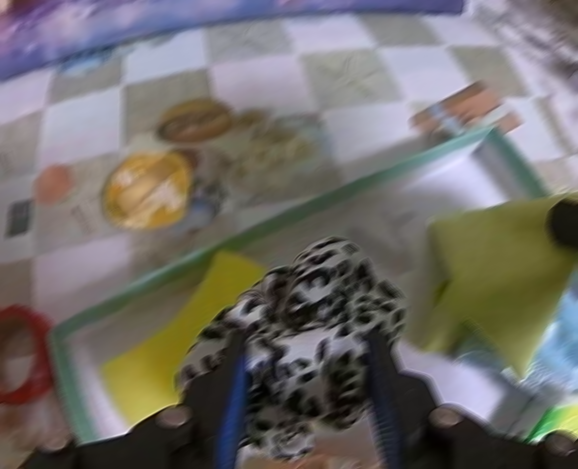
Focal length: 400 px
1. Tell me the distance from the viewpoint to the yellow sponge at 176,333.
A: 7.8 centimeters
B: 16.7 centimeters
B
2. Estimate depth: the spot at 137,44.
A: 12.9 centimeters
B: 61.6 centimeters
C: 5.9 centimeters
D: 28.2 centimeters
D
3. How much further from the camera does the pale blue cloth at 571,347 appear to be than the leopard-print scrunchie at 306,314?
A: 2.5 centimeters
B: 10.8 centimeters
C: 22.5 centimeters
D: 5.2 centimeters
D
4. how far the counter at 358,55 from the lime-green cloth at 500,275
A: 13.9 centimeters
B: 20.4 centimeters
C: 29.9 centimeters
B
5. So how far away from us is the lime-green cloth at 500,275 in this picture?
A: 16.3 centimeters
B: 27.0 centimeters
A
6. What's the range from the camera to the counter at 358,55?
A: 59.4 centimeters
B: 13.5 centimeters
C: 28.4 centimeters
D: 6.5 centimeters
C
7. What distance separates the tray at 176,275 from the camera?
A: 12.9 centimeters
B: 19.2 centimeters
B
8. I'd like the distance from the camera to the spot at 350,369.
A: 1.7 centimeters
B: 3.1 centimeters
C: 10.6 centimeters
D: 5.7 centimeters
C
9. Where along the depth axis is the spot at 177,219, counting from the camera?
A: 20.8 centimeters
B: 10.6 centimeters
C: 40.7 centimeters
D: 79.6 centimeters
A
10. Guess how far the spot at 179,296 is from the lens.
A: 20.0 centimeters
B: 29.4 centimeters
A
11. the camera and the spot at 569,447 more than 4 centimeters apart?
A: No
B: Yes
B
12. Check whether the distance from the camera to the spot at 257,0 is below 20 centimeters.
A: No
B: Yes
A
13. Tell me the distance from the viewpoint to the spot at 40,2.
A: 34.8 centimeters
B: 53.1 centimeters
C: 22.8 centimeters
C
